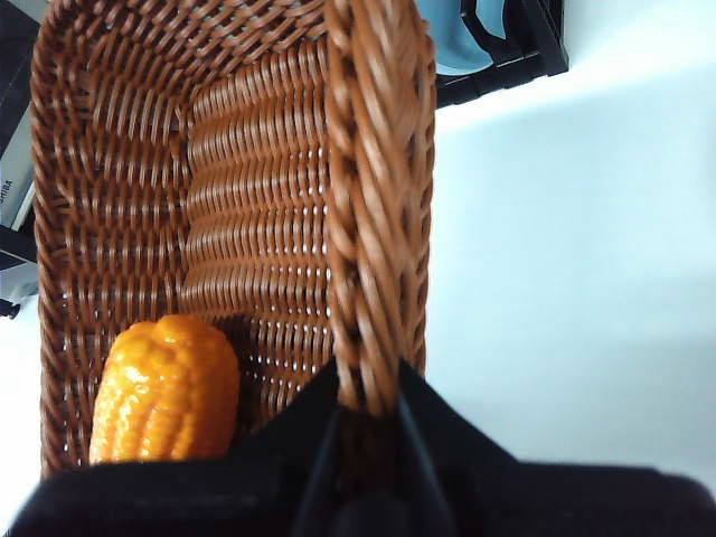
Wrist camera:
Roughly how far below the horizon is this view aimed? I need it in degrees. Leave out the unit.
45
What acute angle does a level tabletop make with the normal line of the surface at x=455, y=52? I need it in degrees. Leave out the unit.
26
